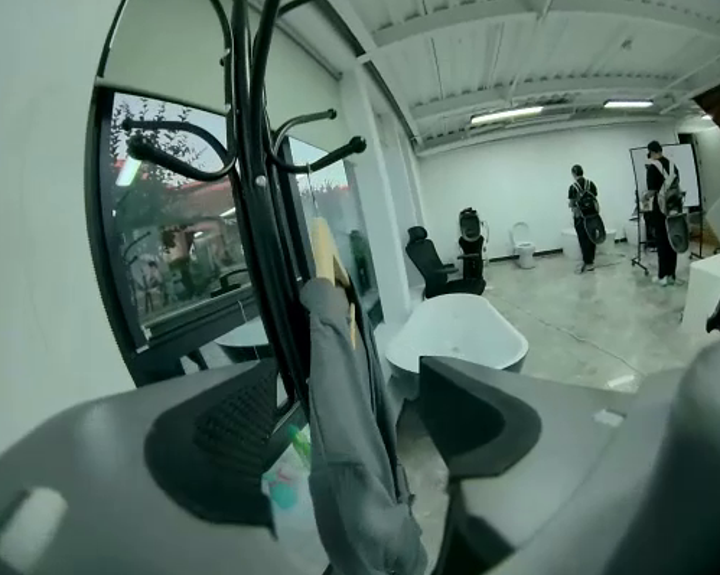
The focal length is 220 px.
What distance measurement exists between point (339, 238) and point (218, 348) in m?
1.029

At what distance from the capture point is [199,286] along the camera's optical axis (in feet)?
1.884

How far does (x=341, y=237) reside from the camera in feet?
4.731

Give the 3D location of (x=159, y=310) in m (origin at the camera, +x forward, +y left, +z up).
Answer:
(0.460, 0.536, -0.079)

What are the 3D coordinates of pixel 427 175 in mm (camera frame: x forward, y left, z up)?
(3830, -1364, 2193)

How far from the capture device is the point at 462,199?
3.742 meters

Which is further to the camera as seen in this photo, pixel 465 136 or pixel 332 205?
pixel 465 136

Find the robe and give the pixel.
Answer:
(360, 496)

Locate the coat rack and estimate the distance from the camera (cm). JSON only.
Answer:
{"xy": [256, 179], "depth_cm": 19.3}

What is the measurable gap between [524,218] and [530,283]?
1.518 meters

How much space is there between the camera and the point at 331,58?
1.055 metres

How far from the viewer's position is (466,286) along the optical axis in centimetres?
215.7

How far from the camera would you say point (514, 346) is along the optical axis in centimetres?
91.3

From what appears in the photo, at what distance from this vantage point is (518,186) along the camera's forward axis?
324.4cm

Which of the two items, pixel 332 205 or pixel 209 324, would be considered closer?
pixel 209 324

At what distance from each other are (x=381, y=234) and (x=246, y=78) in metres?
1.448

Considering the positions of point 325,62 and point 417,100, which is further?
point 417,100

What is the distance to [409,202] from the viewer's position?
2344 millimetres

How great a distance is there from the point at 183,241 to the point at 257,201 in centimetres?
52.0
